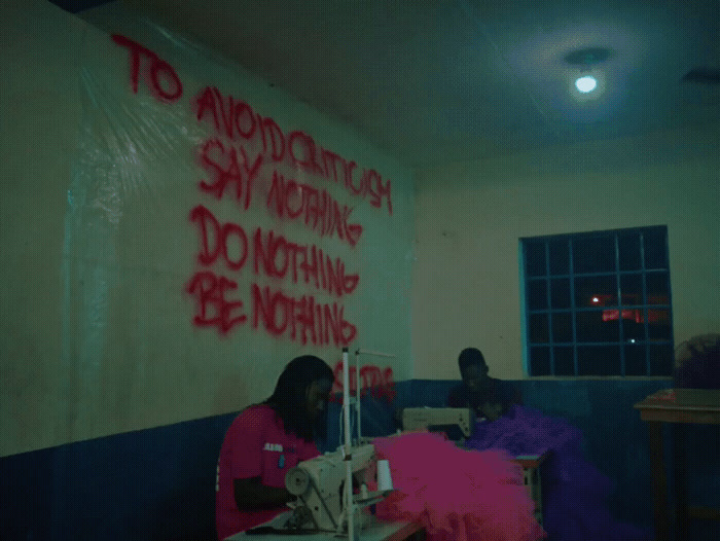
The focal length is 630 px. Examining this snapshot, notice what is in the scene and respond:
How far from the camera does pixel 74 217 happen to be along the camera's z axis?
114 inches

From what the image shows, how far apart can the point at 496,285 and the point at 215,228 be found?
322 cm

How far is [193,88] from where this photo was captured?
374cm

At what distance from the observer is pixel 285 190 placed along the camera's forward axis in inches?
176

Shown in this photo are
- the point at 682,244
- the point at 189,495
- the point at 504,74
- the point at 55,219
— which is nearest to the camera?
the point at 55,219

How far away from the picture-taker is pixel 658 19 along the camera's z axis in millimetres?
3609

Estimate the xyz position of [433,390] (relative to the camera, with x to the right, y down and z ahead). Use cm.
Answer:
(73, 118, 623)

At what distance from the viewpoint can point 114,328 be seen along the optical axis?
3105mm

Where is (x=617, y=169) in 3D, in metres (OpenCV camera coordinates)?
(2.34, -0.92, 5.73)

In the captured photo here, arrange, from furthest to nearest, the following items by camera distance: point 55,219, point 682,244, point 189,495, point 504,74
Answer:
point 682,244, point 504,74, point 189,495, point 55,219

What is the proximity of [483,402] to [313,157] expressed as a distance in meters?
2.36

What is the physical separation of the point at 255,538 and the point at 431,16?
285 centimetres

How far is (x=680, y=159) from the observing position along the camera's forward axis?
5.48 m

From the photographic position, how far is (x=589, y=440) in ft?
18.1

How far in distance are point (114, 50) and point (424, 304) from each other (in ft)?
13.2

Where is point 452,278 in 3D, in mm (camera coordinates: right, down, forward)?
(926, 78, 6348)

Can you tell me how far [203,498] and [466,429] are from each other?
1.79 m

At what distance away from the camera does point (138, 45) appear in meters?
3.38

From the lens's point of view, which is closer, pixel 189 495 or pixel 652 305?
pixel 189 495

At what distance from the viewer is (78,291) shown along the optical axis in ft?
9.55

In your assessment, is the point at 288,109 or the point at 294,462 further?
the point at 288,109

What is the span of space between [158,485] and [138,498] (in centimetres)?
14
